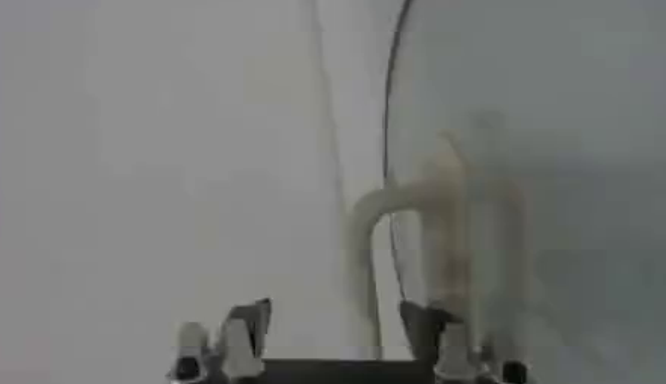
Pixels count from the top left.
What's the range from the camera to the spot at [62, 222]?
46.4 cm
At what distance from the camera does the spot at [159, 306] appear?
49.8 cm
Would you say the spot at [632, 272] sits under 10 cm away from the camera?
no
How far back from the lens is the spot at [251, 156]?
49.9 cm
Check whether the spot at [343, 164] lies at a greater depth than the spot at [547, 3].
yes
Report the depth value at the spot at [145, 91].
46.4 cm
